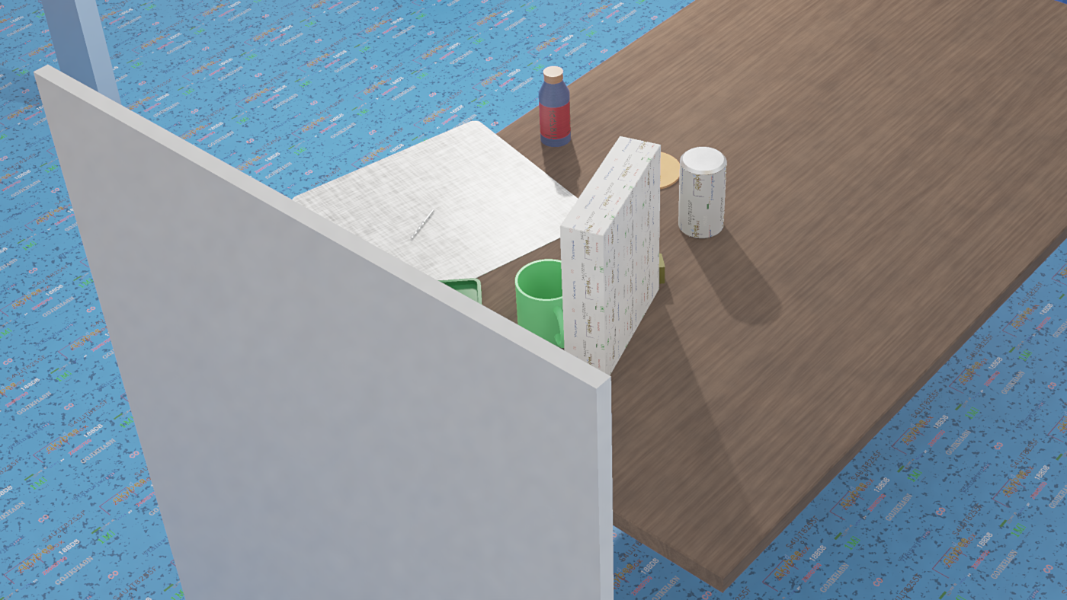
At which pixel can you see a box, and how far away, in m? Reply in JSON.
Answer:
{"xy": [611, 253], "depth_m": 1.965}

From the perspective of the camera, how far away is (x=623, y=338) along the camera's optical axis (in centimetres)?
210.4

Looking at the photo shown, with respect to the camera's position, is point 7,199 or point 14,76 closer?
point 7,199

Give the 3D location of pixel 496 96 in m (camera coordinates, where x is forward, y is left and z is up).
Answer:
(3.746, 0.088, 0.483)

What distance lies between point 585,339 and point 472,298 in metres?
0.237

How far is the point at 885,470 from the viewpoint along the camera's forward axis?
9.138 feet

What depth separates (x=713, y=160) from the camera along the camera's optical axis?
2238 mm

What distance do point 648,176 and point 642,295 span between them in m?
0.187

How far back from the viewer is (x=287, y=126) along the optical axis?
3.684 m

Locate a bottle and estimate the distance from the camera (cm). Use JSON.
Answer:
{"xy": [554, 109], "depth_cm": 244.4}

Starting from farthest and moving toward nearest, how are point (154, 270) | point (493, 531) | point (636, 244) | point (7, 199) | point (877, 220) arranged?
1. point (7, 199)
2. point (877, 220)
3. point (636, 244)
4. point (154, 270)
5. point (493, 531)

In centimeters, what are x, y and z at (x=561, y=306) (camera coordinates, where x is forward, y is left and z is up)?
(208.7, -3.7, -0.9)

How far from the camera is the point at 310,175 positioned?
11.590ft

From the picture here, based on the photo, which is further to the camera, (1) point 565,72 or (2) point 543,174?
(1) point 565,72

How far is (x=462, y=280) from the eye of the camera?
2.231 meters

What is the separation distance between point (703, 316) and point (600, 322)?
0.219 metres

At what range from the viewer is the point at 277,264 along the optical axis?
165.6 centimetres

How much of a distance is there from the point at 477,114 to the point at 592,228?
71.26 inches

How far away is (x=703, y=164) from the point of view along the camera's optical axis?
2.231 m
